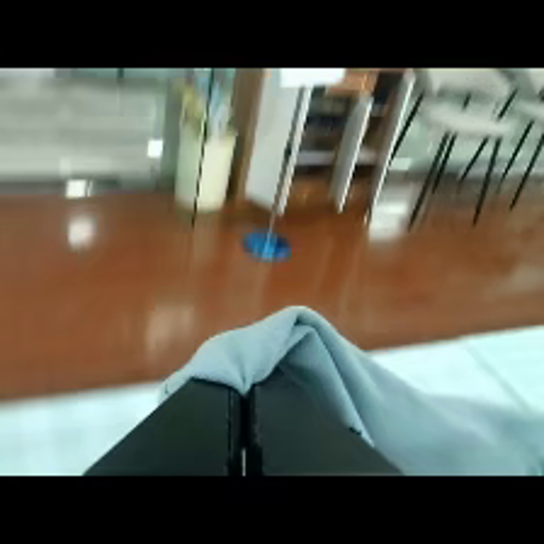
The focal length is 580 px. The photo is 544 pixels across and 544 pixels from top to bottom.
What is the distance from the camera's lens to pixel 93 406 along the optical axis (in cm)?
90.2

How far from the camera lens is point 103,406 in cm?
90.5

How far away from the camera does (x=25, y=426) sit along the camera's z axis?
2.777ft

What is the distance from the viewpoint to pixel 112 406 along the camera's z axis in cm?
90.9

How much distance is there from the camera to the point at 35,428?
0.846 m

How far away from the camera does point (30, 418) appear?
859 mm

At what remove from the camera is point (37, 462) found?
79.8 centimetres
